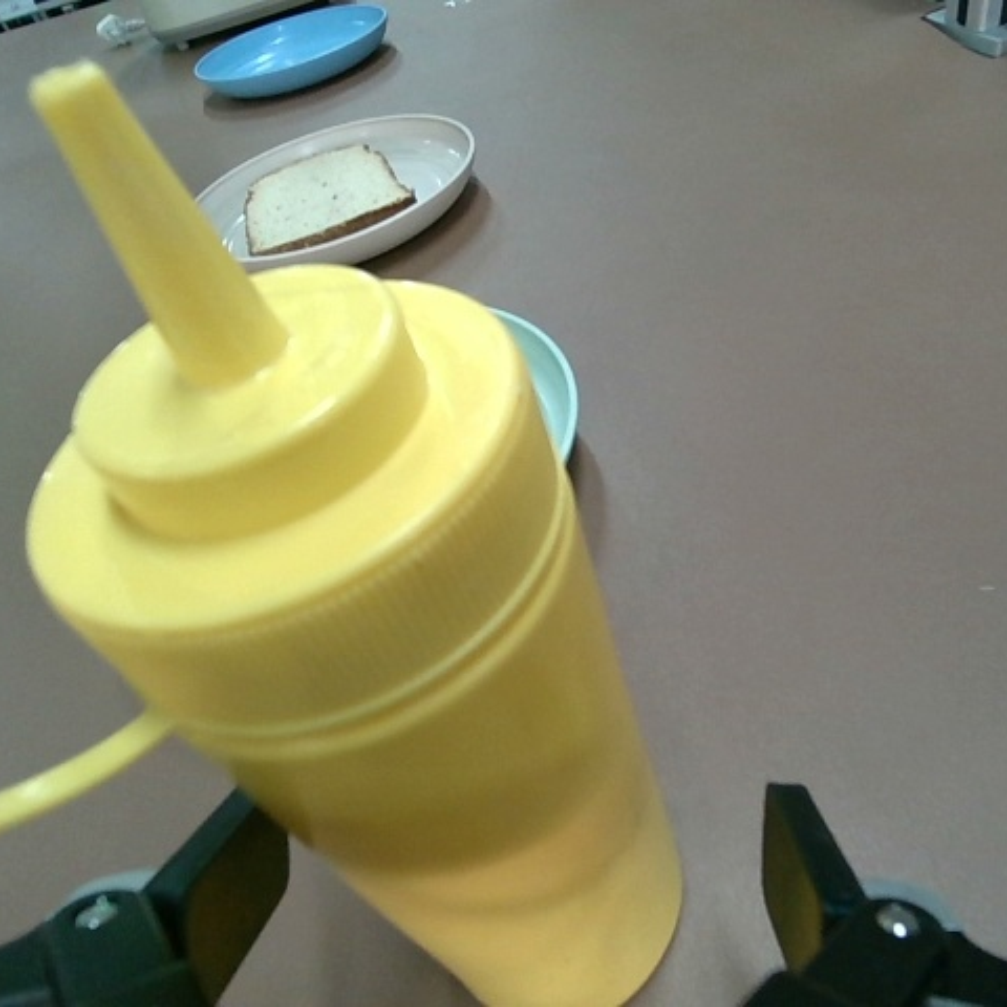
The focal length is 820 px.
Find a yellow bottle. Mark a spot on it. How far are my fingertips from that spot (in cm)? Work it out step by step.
Where the fingertips would meet: at (532, 802), depth ≈ 16.4 cm
Yellow bottle: at (303, 512), depth ≈ 8.1 cm
Ahead = object depth - fingertip depth = 8.1 - 16.4 = -8.3 cm
Right of the fingertips ≈ -1.8 cm
Down from the fingertips ≈ -5.9 cm
Straight-line distance = sqrt(ahead^2 + right^2 + down^2) = sqrt((-8.3)^2 + (-1.8)^2 + (-5.9)^2) = 10.3 cm
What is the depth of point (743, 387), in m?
0.343
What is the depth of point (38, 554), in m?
0.086
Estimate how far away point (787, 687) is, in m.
0.243
